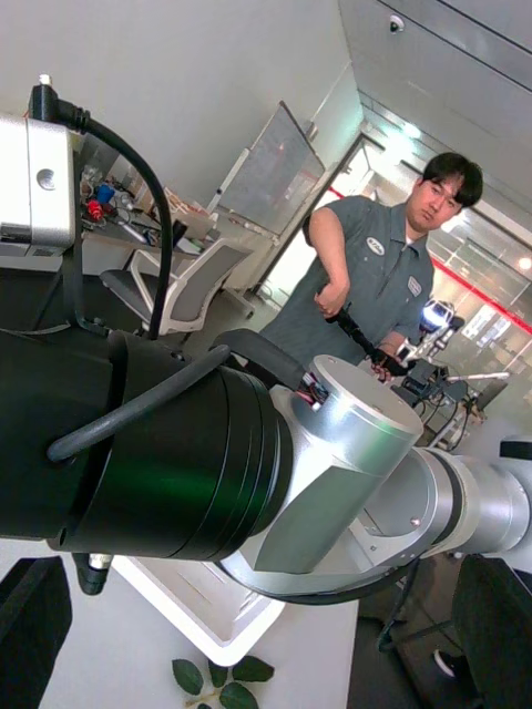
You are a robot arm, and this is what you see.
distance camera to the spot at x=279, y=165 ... 4.076m
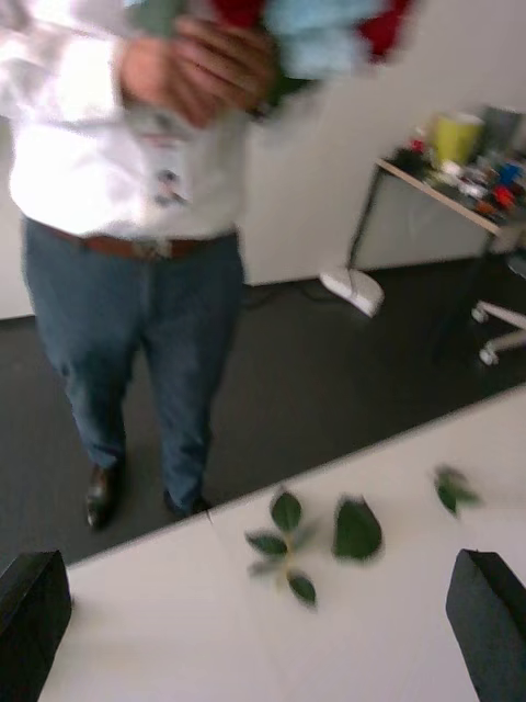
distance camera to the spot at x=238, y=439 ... 1.602m
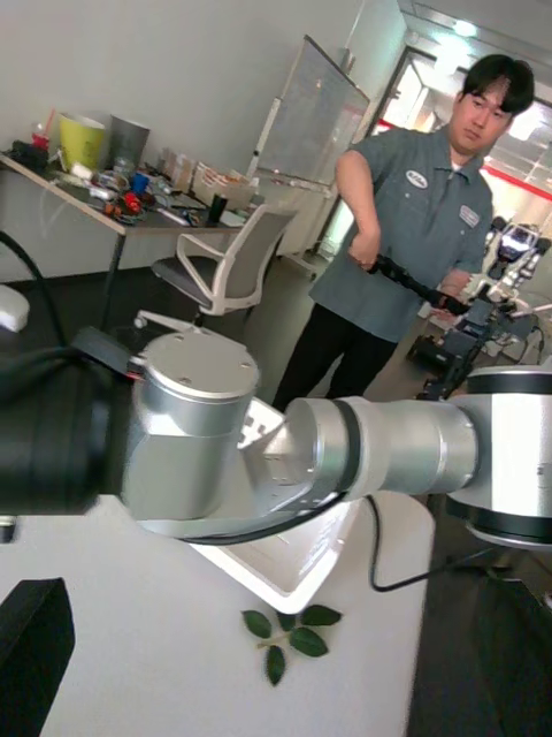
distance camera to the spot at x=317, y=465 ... 0.286m
